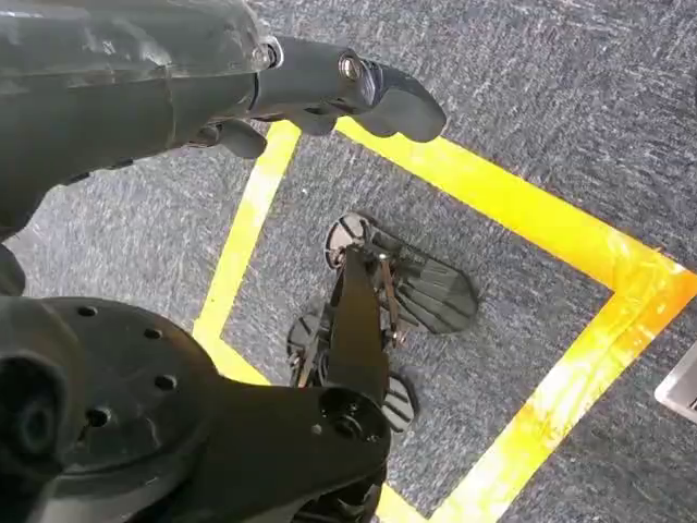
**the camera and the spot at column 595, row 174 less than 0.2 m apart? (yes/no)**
No

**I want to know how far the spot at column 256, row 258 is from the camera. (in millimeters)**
624 mm

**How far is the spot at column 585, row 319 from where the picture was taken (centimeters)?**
44.9 cm

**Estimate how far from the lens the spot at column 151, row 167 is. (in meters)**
0.693 m

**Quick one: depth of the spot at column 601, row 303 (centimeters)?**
44.1 cm

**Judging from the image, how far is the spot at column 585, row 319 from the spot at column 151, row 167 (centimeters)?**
60.2 cm

